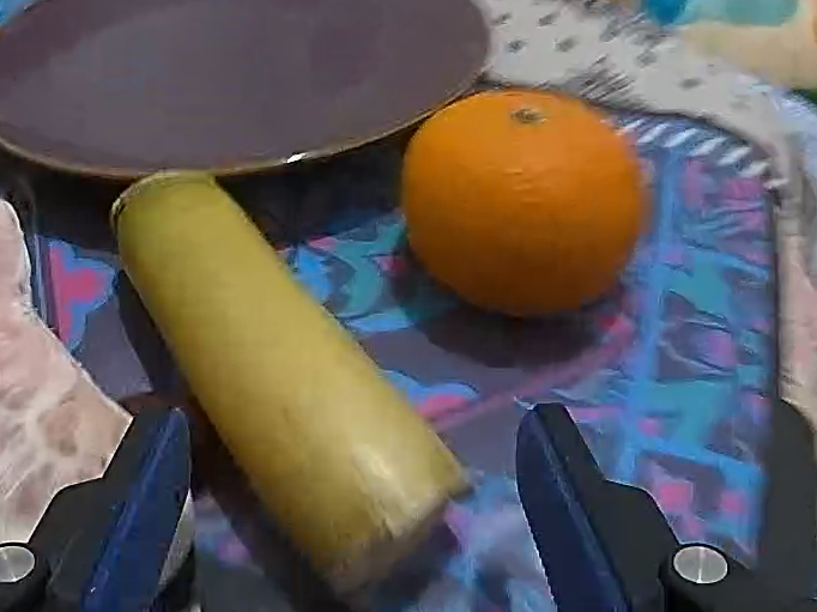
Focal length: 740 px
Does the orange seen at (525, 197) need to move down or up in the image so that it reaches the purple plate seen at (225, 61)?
up
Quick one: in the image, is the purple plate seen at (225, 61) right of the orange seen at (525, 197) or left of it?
left
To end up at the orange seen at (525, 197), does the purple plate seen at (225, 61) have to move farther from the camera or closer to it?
closer
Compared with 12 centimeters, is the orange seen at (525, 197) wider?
no
